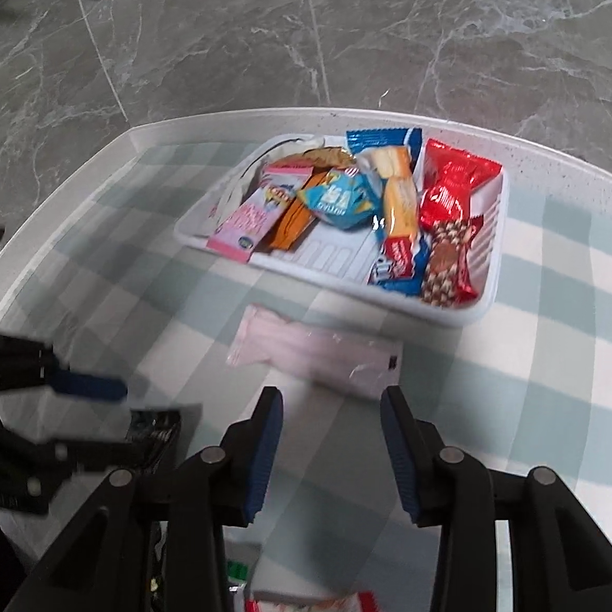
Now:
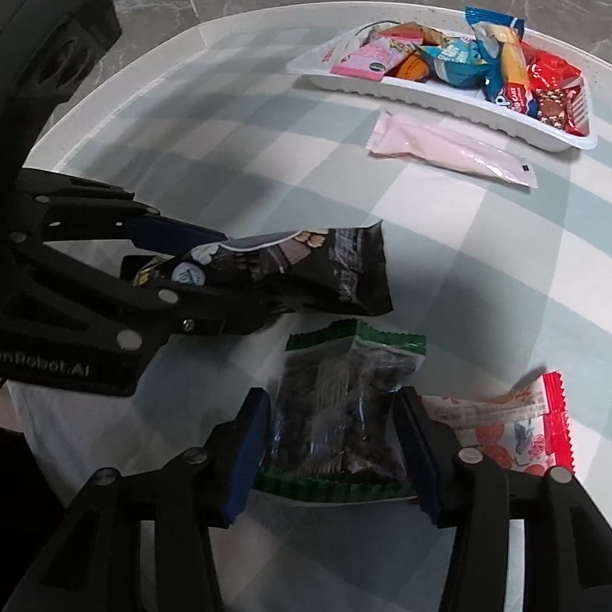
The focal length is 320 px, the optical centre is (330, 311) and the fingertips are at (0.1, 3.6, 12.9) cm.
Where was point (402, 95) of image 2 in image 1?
[274, 270]
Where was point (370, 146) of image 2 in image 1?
[230, 358]
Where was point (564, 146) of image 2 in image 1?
[447, 320]
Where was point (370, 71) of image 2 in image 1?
[238, 248]
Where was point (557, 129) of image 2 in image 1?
[441, 300]
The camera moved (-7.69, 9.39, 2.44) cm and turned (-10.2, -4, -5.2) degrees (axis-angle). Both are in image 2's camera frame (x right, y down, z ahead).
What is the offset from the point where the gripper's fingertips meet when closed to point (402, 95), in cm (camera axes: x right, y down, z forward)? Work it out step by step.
Same point in image 1: (274, 270)
Lens distortion: too large to triangulate
Estimated depth ≈ 21.0 cm
Right of the camera ≈ 5.8 cm
Down from the camera ≈ -17.4 cm
From the fingertips = (right, down, depth) − fingertips = (5.8, -17.4, 21.0) − (0.1, 3.6, 12.9) = (5.7, -21.0, 8.1) cm
Between the fingers? no
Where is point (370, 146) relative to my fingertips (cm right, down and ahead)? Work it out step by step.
Same point in image 1: (230, 358)
Lens distortion: too large to triangulate
Estimated depth ≈ 18.1 cm
Right of the camera ≈ 2.5 cm
Down from the camera ≈ -10.4 cm
From the fingertips = (right, down, depth) − fingertips = (2.5, -10.4, 18.1) − (0.1, 3.6, 12.9) = (2.4, -14.0, 5.2) cm
Between the fingers? no
